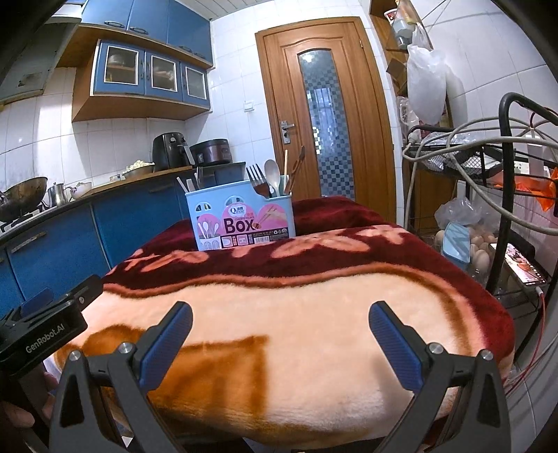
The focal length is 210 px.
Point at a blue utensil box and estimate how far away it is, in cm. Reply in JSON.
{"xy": [241, 218], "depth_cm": 35.9}
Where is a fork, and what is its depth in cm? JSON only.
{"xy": [256, 176], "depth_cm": 32.3}
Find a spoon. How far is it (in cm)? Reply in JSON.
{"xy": [273, 173], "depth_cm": 39.3}
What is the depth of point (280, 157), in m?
1.515
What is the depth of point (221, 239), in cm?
37.4
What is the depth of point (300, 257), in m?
0.284
